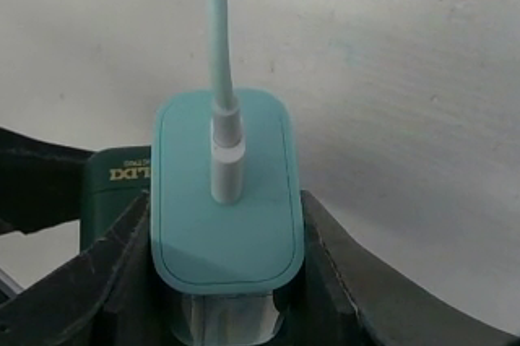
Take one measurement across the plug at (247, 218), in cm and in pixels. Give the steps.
Actual size ≈ 2.7 cm
Edge pixels: (151, 222), (300, 216)
Size in pixels = √((300 − 151)² + (222 − 216)²) = 149 px
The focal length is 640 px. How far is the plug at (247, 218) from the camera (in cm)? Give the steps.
Distance from the camera = focal length × actual size / size in pixels = 640 × 2.7 / 149 = 11.6 cm
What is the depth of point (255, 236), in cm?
11.6
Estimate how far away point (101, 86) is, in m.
0.372
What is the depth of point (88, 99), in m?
0.381
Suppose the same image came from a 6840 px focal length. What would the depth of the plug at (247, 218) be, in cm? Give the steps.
Distance from the camera = focal length × actual size / size in pixels = 6840 × 2.7 / 149 = 123.9 cm
